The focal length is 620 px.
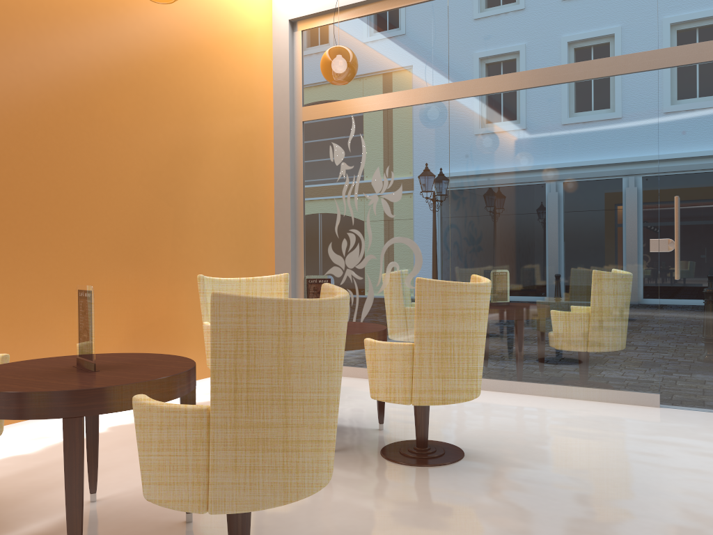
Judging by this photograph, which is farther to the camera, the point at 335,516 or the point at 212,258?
the point at 212,258

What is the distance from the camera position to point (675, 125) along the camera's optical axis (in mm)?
4503

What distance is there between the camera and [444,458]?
134 inches

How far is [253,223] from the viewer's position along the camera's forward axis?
19.5 ft

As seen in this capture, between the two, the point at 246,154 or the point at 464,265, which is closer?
the point at 464,265

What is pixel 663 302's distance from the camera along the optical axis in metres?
4.55

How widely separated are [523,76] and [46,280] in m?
3.90

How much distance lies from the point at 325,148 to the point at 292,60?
3.20 ft

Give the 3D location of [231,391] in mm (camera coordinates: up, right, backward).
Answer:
(-360, -364, -1797)

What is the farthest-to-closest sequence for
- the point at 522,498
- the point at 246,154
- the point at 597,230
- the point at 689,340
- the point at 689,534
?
the point at 246,154, the point at 597,230, the point at 689,340, the point at 522,498, the point at 689,534

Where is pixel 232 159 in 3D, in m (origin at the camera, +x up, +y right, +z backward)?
(0.99, -1.14, -5.69)

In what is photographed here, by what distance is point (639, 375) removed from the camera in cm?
464

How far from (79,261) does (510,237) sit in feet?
10.9

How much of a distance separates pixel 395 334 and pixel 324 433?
3.68 meters

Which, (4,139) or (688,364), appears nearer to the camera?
(4,139)

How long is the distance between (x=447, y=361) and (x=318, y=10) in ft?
13.5

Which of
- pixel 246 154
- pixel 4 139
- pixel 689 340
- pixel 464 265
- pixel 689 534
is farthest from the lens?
pixel 246 154

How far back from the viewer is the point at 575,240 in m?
4.86

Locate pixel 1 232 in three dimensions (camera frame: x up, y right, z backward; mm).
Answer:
(218, -2202, -3833)

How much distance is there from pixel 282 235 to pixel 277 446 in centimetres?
442

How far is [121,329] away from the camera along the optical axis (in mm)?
4605

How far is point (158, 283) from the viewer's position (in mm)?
4916

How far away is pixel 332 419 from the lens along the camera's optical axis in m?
2.06
